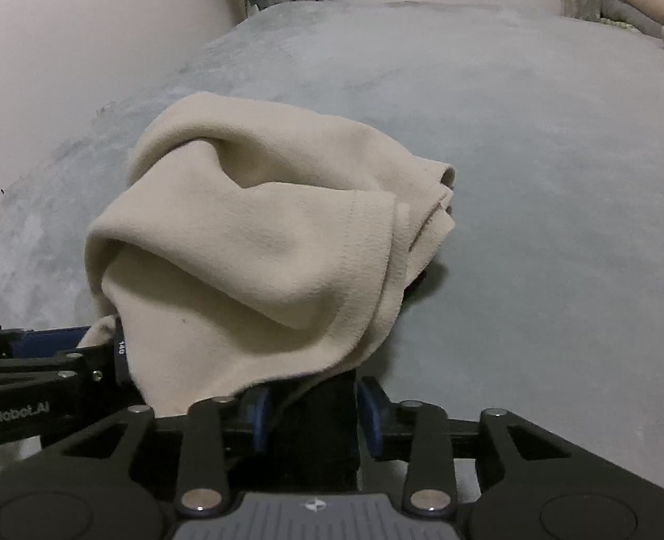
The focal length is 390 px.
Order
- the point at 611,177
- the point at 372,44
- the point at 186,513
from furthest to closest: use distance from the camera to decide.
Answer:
1. the point at 372,44
2. the point at 611,177
3. the point at 186,513

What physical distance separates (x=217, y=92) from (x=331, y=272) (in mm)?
547

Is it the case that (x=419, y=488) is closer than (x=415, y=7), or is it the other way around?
(x=419, y=488)

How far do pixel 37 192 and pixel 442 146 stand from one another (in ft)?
1.688

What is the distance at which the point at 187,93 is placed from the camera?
0.596m

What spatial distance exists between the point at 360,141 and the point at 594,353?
0.527 ft

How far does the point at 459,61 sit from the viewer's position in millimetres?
536

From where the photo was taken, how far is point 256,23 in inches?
42.37

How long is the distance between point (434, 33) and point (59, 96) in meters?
1.248

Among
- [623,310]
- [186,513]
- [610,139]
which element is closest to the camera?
[186,513]

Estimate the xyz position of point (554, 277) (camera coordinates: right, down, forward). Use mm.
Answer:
(132, 3, 206)

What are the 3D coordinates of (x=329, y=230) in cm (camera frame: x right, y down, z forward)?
(-0.1, -1.4, 14.0)

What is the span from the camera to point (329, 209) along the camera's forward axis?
144 millimetres

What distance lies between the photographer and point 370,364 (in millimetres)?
186

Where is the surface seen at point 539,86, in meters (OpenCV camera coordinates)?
(0.287, -0.255, 0.442)

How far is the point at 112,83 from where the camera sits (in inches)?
51.09

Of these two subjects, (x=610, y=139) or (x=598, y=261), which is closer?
(x=598, y=261)

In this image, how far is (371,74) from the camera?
1.678 feet

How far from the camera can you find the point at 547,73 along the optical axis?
486mm

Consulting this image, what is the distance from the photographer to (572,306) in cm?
18.9

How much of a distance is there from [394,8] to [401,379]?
1.191 m

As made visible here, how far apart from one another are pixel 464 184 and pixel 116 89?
159.2cm

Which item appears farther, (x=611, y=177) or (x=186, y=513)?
(x=611, y=177)
